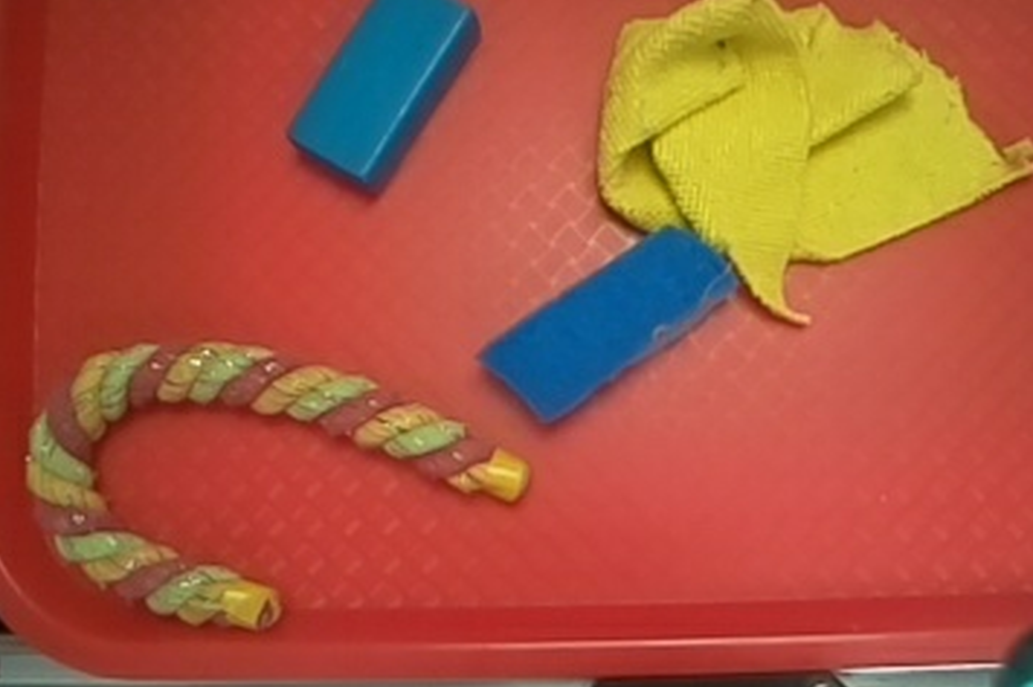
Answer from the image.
<question>Pick the item nearer the photo's right edge: the blue block at (387, 73) or the blue sponge?</question>
<answer>the blue sponge</answer>
<question>Viewed from the camera, which direction does the blue block at (387, 73) move if it trades places with the blue sponge: right or left?</question>
<answer>right</answer>
